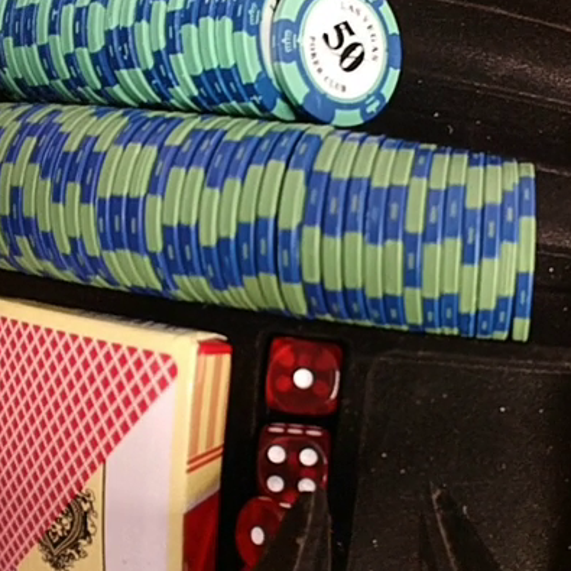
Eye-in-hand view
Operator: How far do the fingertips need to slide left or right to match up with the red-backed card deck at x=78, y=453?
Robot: Best guess: 6.0 centimetres to the left.
